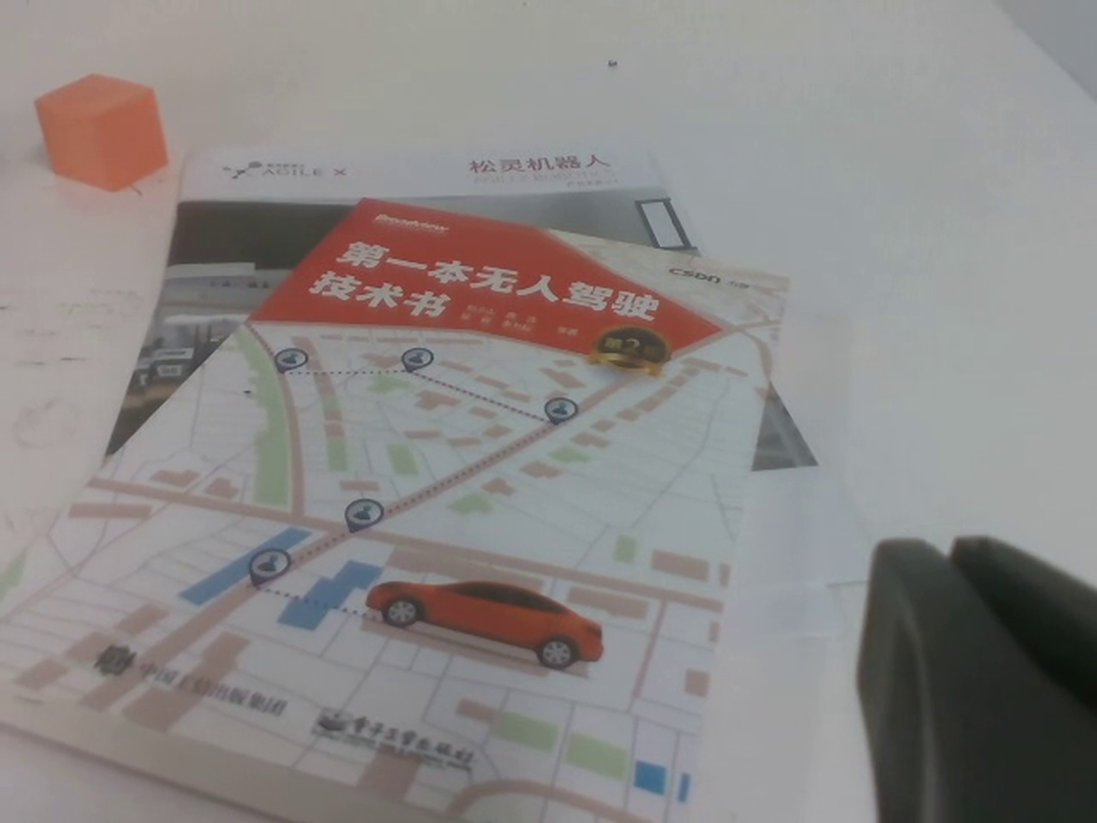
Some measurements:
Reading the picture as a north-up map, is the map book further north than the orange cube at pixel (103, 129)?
No

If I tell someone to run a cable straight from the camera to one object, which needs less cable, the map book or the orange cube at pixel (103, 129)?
The map book

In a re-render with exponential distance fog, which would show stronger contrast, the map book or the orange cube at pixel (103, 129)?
The map book

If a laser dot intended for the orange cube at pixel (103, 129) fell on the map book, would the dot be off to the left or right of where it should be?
Right

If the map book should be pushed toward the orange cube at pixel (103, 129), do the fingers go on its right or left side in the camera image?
Right

